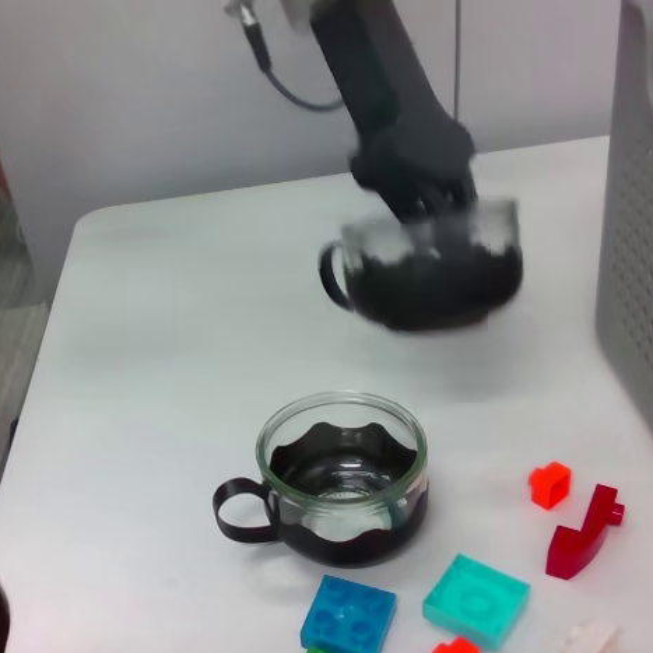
1. In the camera view, which way is the cup from the dark red curved block near x=575, y=548: left or right?
left
2. In terms of width, is the cup smaller than 3.5 centimeters? Return a boolean.
false
